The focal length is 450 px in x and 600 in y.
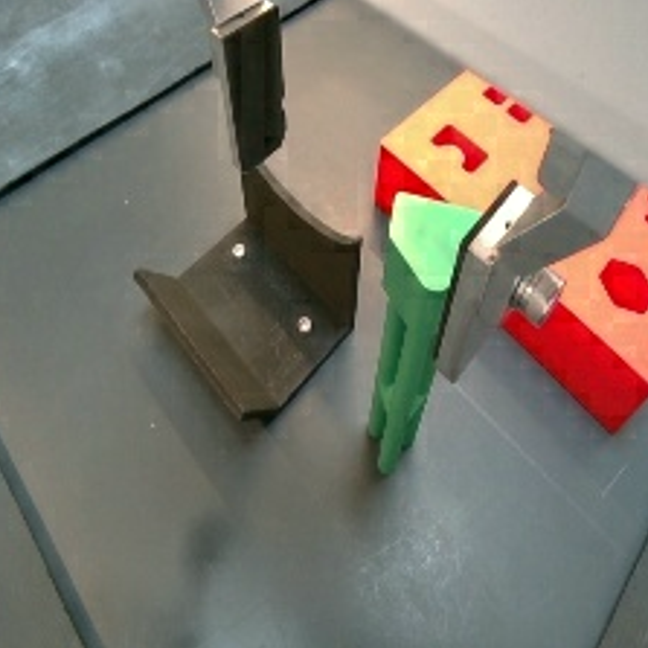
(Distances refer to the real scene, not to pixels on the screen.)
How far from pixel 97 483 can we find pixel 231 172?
230 millimetres

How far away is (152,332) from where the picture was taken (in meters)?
0.340

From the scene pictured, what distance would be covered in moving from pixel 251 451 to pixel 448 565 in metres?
0.134

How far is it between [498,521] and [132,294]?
29.1 cm

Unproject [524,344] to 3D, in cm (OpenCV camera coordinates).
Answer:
(14.9, 1.1, 33.5)

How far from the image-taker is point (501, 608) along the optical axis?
26.0cm

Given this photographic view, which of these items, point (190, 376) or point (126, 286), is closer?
point (190, 376)

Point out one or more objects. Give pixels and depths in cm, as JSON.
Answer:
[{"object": "curved holder", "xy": [265, 300], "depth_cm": 34.5}]

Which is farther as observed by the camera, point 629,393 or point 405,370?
point 629,393

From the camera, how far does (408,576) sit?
0.878 feet

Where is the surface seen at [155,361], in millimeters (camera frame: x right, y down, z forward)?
(-122, 21, 329)

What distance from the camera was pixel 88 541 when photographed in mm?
274

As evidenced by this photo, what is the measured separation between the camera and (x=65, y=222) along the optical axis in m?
0.388

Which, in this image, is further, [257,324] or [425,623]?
[257,324]

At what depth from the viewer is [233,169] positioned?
41.8 centimetres

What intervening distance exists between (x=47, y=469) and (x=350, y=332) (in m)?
0.215

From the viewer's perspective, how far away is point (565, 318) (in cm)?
29.6

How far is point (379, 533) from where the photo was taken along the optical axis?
27.8 centimetres
